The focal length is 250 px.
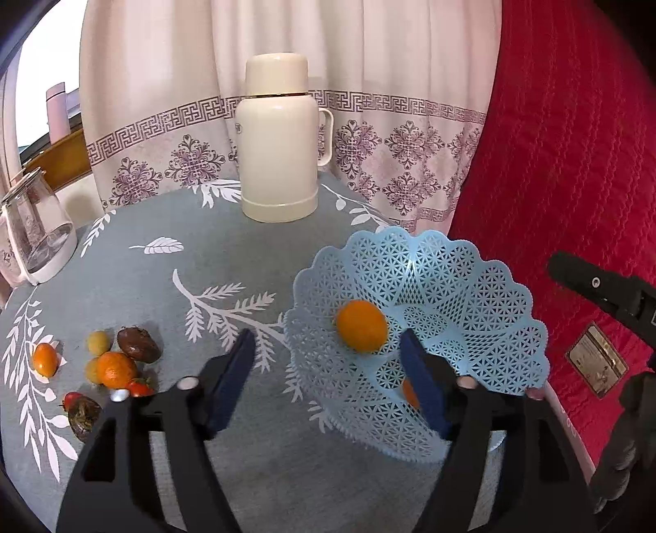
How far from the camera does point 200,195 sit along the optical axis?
42.0cm

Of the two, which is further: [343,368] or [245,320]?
[245,320]

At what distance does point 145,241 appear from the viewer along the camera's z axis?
1.027 ft

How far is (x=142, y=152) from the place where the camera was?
404 mm

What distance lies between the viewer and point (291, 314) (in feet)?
0.56

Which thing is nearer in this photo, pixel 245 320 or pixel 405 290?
pixel 245 320

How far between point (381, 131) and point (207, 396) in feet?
2.46

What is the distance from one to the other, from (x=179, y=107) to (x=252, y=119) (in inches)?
10.90

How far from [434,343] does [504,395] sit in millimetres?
148

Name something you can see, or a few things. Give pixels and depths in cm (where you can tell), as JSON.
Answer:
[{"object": "red tomato", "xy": [139, 387], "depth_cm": 14.2}, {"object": "cream thermos", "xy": [276, 151], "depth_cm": 30.4}, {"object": "brown fruit", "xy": [137, 344], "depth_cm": 16.4}, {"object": "round grey-blue table", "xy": [164, 287], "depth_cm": 24.9}, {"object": "glass jug", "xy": [35, 233]}, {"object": "pale blue lattice basket", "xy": [471, 254], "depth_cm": 22.8}]

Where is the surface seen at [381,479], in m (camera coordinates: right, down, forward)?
(0.038, 0.141, 0.122)

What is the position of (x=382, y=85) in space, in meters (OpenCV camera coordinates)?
(0.157, -0.505, 0.547)

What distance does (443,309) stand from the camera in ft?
0.77

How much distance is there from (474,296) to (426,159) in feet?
2.30

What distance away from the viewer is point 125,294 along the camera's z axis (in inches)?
9.30

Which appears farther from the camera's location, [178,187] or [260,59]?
[178,187]

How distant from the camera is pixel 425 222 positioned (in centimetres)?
91.3

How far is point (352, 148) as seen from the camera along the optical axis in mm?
550
